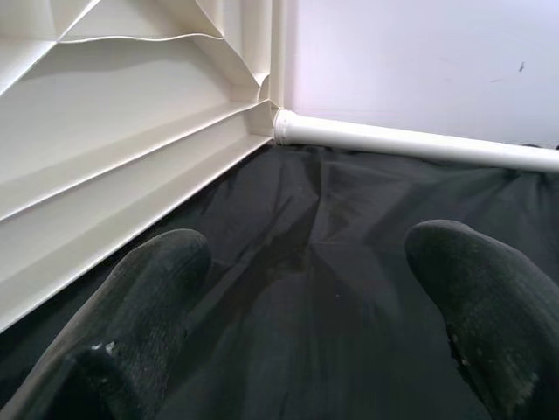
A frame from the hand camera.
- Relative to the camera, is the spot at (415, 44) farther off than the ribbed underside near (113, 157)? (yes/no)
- Yes.
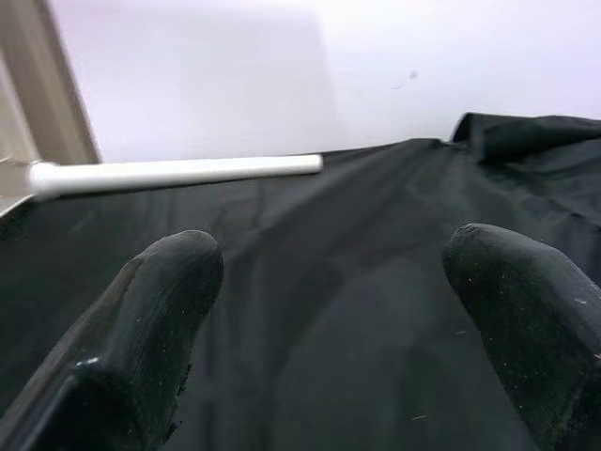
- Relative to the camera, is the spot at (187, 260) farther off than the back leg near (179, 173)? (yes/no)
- No.
